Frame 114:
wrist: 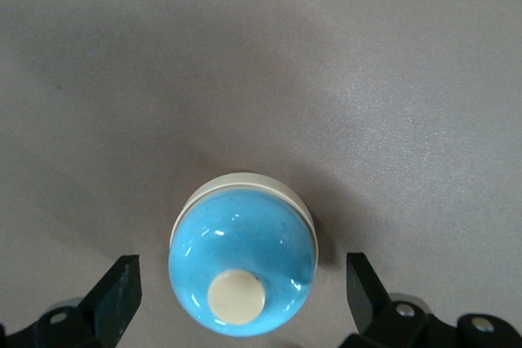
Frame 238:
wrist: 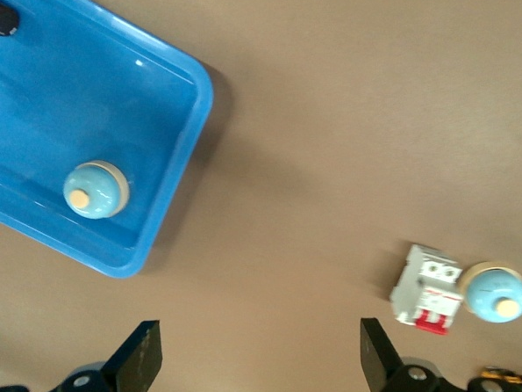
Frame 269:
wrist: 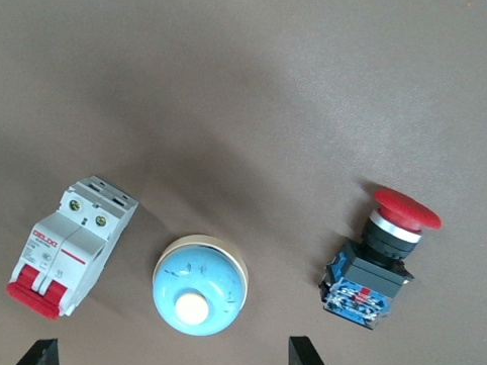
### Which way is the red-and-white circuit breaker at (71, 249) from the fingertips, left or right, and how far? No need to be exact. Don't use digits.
left six centimetres

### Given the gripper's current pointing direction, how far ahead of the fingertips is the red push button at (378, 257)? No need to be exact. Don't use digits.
six centimetres

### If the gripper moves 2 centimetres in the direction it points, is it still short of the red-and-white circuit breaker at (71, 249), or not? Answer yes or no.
yes

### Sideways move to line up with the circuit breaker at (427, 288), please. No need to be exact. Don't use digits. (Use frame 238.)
right fifteen centimetres

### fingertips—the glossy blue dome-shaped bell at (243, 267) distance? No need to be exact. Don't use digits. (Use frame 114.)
five centimetres

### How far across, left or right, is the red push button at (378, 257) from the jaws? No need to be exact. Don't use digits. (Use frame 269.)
right eleven centimetres

